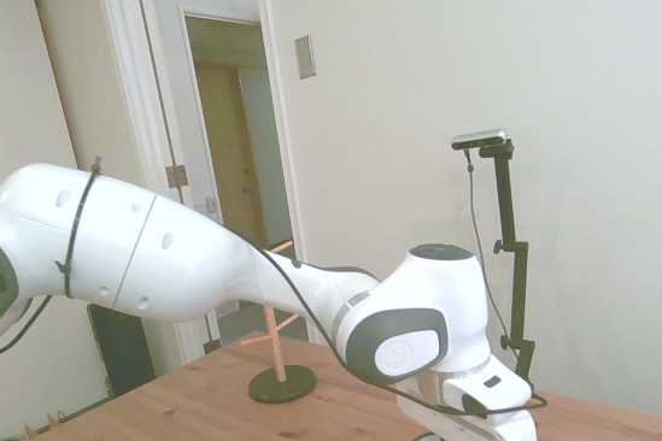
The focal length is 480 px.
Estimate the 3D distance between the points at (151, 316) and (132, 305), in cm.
2.1
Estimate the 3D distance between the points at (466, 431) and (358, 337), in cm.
19.8
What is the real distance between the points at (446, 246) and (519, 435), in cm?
21.1
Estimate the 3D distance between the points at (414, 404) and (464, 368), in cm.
13.8
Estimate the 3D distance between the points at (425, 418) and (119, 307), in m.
0.403
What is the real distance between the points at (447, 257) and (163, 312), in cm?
27.8
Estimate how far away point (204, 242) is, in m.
0.405
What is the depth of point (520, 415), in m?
0.507
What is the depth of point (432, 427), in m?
0.612
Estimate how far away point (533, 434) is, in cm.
50.6
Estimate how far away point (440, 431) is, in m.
0.600
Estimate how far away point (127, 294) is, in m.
0.387
